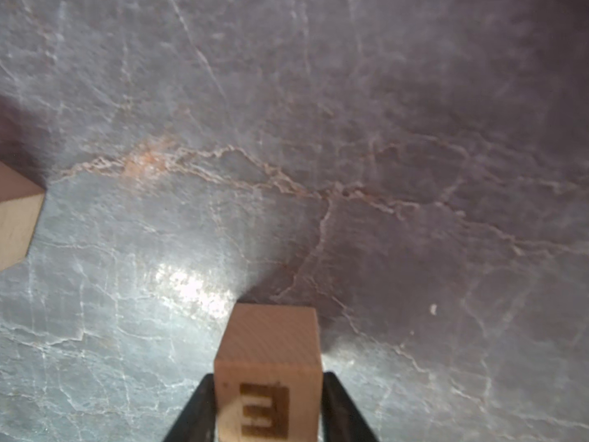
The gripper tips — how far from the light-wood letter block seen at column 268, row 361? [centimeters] 2.4 cm
